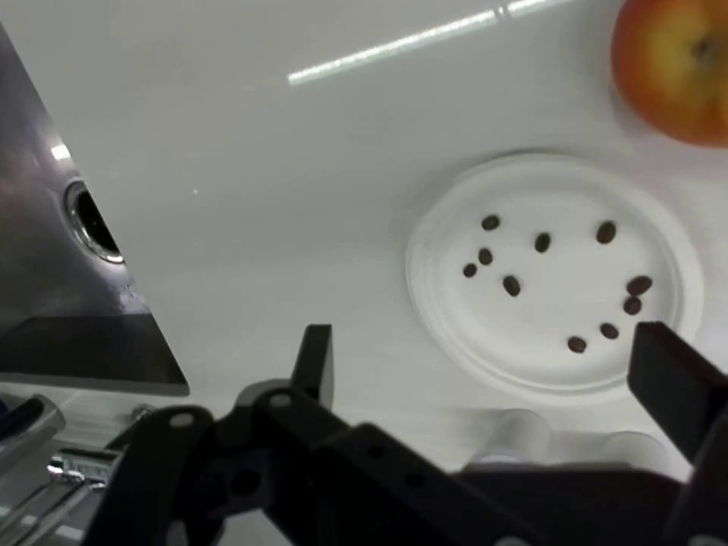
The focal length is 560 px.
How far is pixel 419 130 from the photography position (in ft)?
0.959

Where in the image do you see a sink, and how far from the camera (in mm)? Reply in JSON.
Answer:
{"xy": [5, 227], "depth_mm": 845}

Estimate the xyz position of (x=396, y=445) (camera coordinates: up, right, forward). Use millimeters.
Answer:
(-29, 5, 92)

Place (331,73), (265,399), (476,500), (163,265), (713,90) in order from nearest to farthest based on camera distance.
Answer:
(476,500) < (265,399) < (713,90) < (331,73) < (163,265)

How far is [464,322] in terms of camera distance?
1.078ft

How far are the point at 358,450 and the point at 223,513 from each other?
0.133 feet

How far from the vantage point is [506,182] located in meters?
0.273

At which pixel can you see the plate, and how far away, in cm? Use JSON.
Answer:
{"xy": [557, 296], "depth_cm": 29.6}

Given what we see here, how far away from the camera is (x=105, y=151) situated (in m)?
0.413

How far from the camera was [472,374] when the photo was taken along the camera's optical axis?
1.100 feet

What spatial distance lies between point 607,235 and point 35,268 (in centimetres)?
85.6

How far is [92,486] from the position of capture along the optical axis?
49.6 cm

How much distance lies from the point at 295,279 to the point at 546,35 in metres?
0.219

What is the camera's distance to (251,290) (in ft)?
1.347

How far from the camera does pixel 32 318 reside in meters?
0.914

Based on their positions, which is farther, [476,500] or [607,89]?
[607,89]

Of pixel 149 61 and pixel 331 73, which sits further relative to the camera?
pixel 149 61

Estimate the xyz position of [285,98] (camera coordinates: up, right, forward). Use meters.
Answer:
(0.100, -0.045, 0.321)

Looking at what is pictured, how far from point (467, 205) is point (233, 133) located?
0.517 feet
